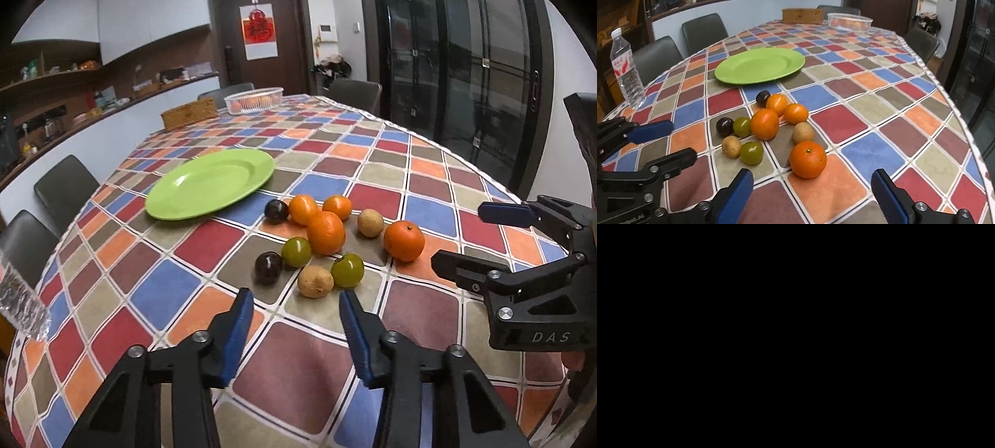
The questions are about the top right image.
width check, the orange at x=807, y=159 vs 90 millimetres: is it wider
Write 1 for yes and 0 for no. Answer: 0
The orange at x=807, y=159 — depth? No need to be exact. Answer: 171 millimetres
